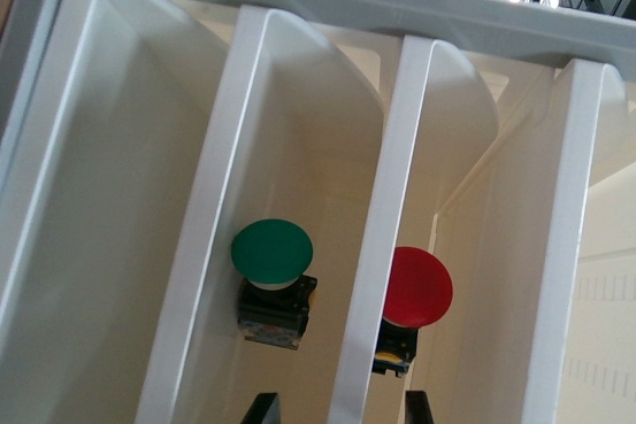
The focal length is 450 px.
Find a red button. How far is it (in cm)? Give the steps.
Location: (416, 286)
Opposite edges: (413, 326), (427, 252)
Span in the image = √((427 - 413)² + (326 - 252)²) = 75 px
Actual span ≈ 3.3 cm
Depth = focal length × actual span / span in the image = 450 × 3.3 / 75 = 19.8 cm
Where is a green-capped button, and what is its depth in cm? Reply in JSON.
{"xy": [271, 254], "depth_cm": 21.0}
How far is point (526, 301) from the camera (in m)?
0.168
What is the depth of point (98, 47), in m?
0.177
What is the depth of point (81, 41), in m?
0.169
